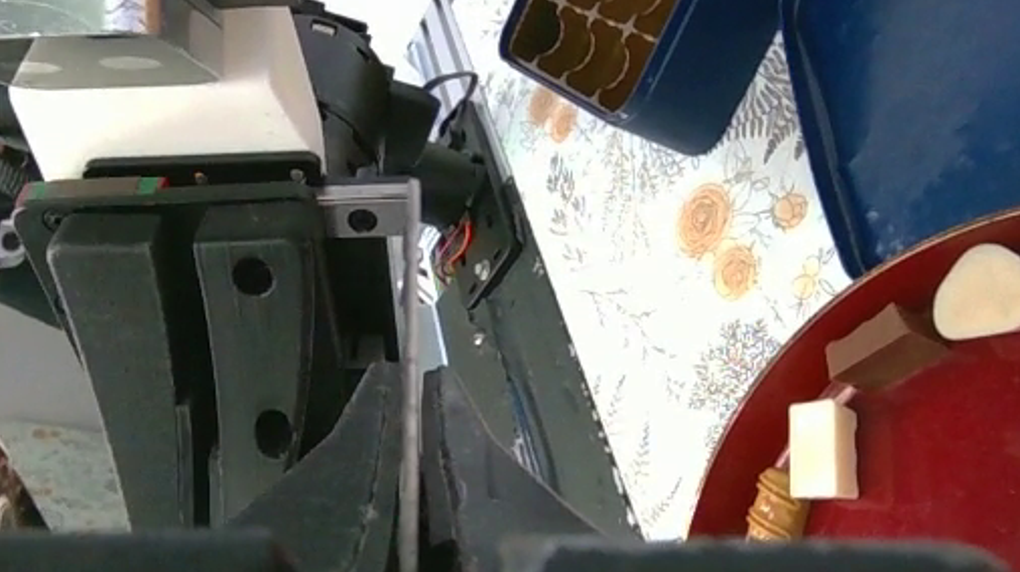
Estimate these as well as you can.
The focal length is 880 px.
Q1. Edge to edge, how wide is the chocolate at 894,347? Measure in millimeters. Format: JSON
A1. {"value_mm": 25}

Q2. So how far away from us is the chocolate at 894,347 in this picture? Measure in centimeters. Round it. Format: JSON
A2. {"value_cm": 31}

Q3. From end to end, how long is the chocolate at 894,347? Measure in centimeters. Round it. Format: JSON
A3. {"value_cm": 4}

